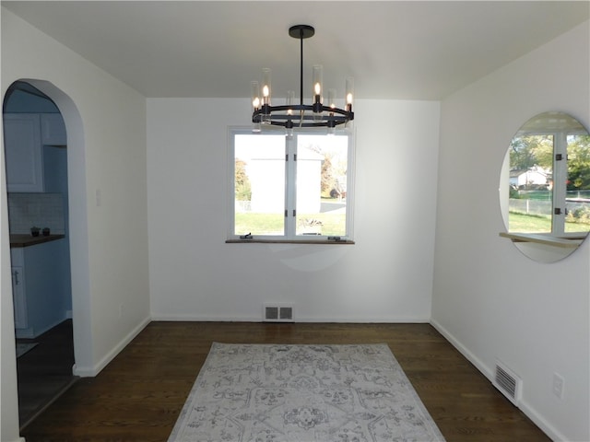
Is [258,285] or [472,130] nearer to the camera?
[472,130]

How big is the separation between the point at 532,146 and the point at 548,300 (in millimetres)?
1015

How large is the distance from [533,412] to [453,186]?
2.04 meters

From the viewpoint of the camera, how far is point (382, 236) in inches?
162

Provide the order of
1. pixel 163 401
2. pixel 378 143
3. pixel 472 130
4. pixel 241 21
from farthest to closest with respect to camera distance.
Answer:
pixel 378 143
pixel 472 130
pixel 163 401
pixel 241 21

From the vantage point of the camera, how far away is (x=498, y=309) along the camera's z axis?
2.88m

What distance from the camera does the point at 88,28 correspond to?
2.25m

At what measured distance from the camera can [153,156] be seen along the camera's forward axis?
4.04 m

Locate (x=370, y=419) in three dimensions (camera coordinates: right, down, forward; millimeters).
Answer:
(497, 1314, 2436)

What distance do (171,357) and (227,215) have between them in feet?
5.16

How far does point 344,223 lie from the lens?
4.21 meters

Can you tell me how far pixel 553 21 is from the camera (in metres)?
2.07

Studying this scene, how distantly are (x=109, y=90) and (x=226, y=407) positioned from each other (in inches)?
108

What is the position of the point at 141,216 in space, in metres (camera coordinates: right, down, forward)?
(-1.63, -0.04, 3.91)

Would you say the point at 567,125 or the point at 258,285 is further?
the point at 258,285

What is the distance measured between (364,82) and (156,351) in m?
3.12

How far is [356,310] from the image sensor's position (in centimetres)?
418

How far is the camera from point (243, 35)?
2332mm

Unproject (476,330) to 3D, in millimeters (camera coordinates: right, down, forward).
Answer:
(1577, 951, 3205)

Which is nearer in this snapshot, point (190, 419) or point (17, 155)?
point (190, 419)

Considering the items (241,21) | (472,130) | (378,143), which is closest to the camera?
(241,21)

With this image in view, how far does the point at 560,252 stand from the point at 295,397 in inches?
78.6

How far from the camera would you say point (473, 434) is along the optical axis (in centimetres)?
230
